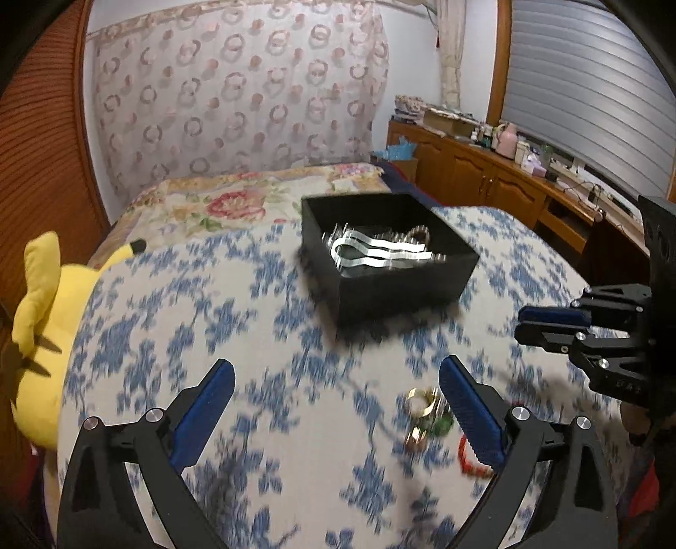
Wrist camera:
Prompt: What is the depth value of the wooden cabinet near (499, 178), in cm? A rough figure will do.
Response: That's 118 cm.

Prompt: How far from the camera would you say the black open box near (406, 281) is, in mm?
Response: Maybe 186 mm.

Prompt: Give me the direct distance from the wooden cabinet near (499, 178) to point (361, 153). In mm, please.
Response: approx 1232 mm

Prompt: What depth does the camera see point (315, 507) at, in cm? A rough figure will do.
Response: It's about 11 cm away.

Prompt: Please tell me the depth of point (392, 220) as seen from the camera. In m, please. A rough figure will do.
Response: Depth: 0.29 m.

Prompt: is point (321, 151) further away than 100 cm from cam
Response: Yep.

